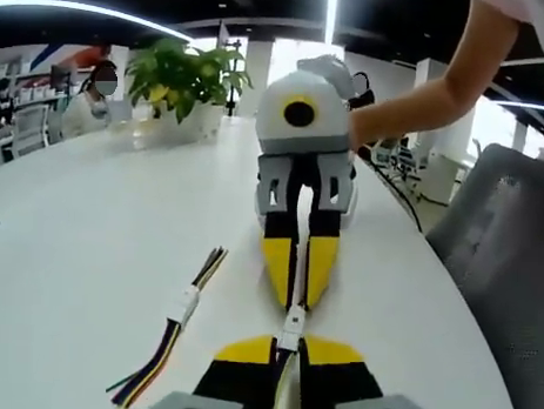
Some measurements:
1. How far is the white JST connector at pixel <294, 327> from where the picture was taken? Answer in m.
~0.130 m
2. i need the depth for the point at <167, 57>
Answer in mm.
~543 mm
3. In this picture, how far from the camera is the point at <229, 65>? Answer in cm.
~62.3 cm
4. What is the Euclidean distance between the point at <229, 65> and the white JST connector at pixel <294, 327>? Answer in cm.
~69.4 cm
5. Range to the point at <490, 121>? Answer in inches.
~119.1 in
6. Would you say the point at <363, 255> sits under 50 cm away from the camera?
yes
